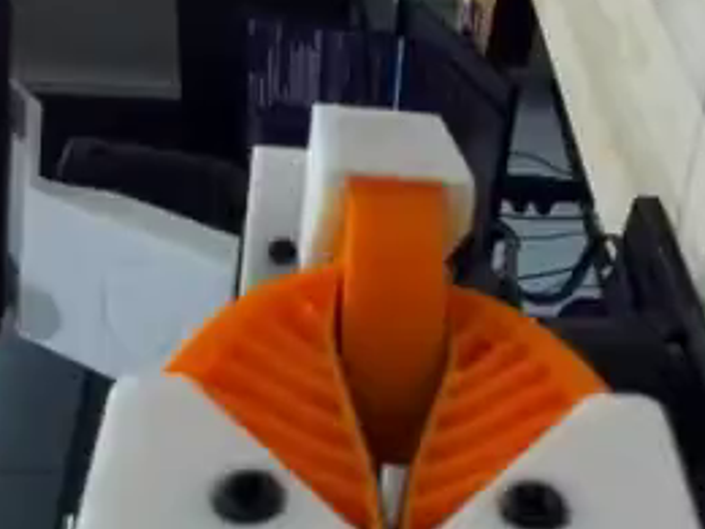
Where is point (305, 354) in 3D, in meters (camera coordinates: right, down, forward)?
(-0.008, 0.015, 0.172)

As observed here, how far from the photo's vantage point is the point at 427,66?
3.635ft

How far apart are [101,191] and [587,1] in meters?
0.39

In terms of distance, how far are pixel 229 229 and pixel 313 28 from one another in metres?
0.83

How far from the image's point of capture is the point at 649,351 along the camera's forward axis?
16.09 inches

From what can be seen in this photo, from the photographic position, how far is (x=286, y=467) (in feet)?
0.49

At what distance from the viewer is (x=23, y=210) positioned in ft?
1.08

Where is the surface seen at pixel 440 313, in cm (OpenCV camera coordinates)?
(1.5, 0.8, 17.4)

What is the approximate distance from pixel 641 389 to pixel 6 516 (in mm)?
3304

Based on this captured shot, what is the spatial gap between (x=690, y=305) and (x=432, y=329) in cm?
28.5

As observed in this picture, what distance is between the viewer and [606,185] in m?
0.57

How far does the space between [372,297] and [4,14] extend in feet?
0.66

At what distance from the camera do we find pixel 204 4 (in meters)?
2.00

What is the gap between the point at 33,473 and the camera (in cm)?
346.6

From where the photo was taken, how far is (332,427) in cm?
16.2

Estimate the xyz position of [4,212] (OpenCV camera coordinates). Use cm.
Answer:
(-11.5, -1.7, 33.0)

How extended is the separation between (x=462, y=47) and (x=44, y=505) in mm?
2823

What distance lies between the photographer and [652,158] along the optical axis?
49.4cm
